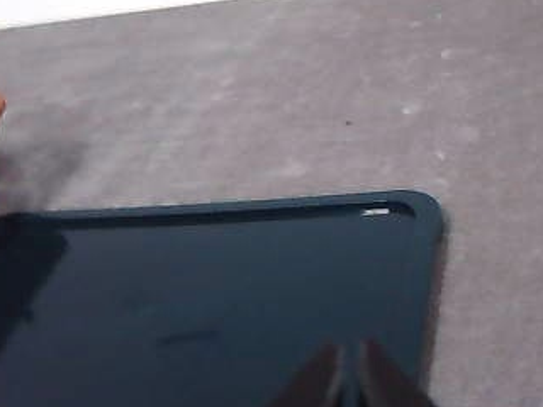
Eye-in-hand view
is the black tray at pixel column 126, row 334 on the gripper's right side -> Nope
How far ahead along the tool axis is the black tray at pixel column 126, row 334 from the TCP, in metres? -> 0.187
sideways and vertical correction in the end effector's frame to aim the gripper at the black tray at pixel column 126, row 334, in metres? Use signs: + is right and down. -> -0.098, 0.115
